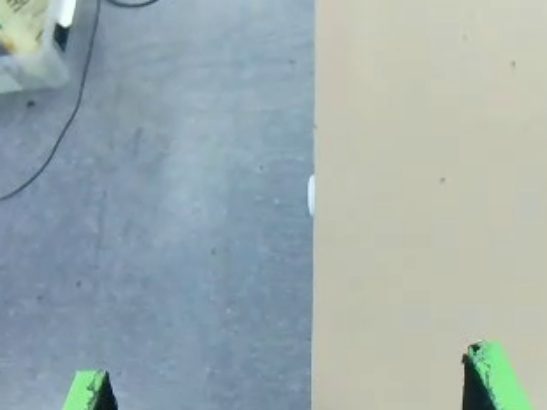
What's the distance between the surface at (58, 322) and the surface at (115, 168), in m?
Answer:
0.39 m
What's the depth of the surface at (229, 111) in this frame, in m?
Answer:
1.51 m
Please report the distance between the lens and the surface at (58, 322). Measure in m.
Answer:
1.41 m
Work out how far the surface at (176, 319) is from the camera's viewpoint. Measure in m.
Answer:
1.36 m
